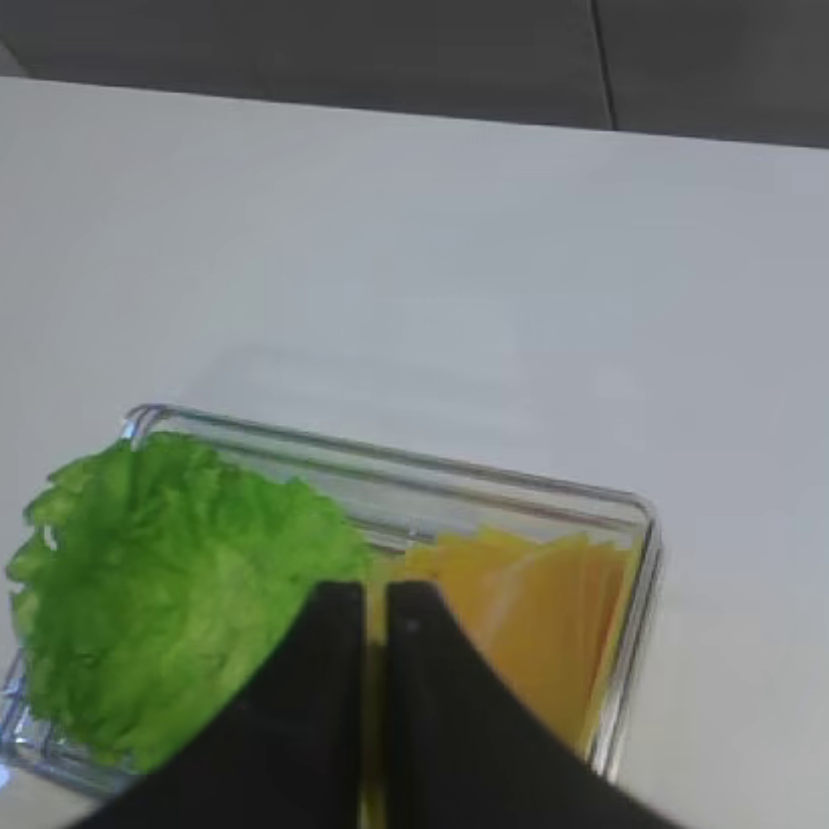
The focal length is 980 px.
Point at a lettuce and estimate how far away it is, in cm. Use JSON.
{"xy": [168, 563], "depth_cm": 36.3}
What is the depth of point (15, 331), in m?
0.511
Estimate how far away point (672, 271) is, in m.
0.398
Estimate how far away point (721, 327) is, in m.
0.381
